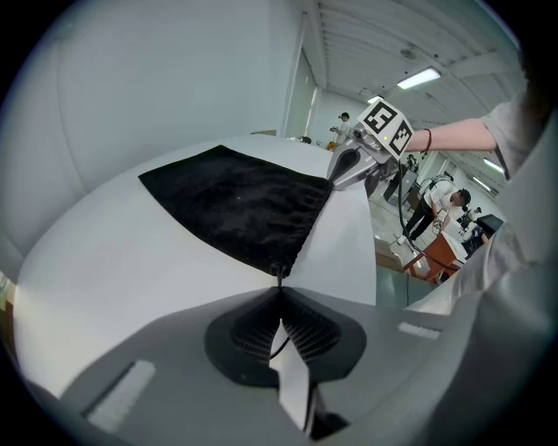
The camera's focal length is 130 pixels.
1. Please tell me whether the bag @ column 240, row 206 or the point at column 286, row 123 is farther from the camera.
Probably the point at column 286, row 123.
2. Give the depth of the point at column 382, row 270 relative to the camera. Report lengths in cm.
Depth: 120.4 centimetres.
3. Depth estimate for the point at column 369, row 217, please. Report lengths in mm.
Depth: 231 millimetres.
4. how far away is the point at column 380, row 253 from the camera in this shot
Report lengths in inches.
Maybe 54.7 inches.
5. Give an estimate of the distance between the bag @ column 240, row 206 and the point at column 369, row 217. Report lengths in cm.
Straight line: 24.1 centimetres.
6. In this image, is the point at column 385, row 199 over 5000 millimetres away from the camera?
No.
